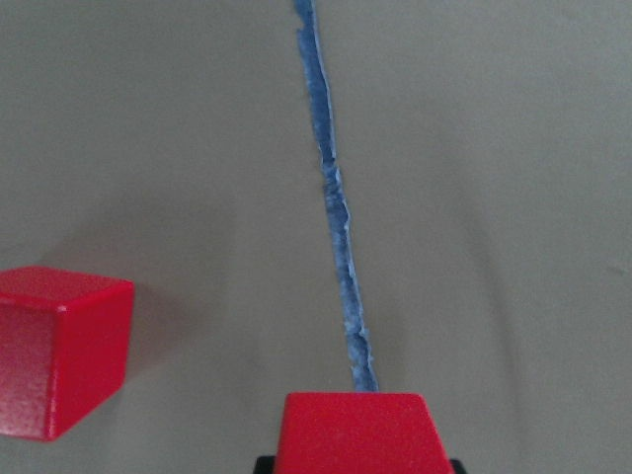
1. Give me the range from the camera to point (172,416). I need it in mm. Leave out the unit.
202
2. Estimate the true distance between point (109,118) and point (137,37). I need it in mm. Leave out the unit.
36
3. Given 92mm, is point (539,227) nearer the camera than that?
no
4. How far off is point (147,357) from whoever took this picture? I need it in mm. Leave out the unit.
202
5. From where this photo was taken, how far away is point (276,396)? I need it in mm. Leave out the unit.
198
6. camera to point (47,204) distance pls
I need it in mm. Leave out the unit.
200
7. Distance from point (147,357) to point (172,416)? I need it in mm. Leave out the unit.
28
